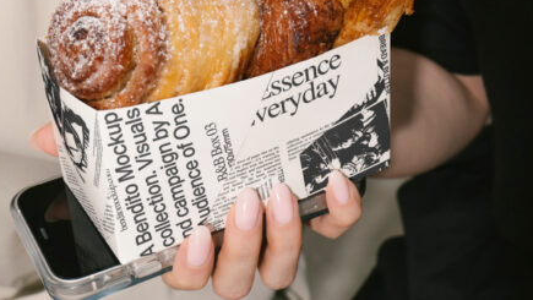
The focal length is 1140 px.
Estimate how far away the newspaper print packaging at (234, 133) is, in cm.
45.7
